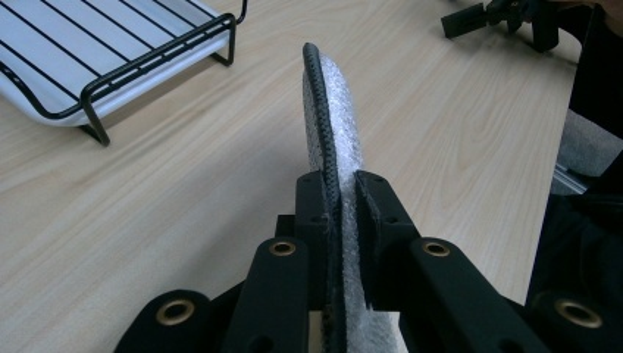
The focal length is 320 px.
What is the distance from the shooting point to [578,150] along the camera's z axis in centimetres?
133.5

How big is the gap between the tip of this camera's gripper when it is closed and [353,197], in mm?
11

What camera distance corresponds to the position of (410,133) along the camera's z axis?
0.832ft

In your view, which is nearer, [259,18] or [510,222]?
[510,222]

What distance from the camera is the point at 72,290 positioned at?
0.473ft

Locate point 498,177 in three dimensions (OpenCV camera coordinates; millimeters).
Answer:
(148, 0, 250)

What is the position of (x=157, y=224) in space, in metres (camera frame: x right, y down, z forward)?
(-0.082, 0.025, 0.169)

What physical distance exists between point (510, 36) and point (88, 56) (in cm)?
44.3

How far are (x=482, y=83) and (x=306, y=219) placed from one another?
313 millimetres

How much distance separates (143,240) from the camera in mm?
163

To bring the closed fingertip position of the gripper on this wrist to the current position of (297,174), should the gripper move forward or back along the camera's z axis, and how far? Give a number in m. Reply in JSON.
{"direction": "forward", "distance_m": 0.094}

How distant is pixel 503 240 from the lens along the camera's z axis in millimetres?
218

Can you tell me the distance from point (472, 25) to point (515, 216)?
0.211 metres

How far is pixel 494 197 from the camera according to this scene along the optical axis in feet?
0.779

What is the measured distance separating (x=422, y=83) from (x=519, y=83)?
12.6 centimetres

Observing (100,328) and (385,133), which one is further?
(385,133)

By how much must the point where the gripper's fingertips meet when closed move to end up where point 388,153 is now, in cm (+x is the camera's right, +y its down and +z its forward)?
(4.7, -2.4, 12.2)

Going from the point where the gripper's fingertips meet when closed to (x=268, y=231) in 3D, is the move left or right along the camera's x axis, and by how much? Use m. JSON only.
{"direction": "left", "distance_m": 0.034}

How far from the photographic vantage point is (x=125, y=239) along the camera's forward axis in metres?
0.161

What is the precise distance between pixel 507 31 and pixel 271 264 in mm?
458

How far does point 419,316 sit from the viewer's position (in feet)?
0.217

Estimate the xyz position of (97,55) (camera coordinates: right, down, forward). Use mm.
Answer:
(-148, -84, 219)

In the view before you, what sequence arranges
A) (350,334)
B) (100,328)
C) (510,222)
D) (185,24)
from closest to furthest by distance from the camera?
(350,334) < (100,328) < (510,222) < (185,24)

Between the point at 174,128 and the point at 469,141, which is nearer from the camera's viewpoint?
the point at 174,128

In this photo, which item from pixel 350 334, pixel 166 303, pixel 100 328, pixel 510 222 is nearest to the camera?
pixel 166 303

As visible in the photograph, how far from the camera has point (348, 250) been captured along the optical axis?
3.65 inches

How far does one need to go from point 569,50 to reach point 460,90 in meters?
0.230
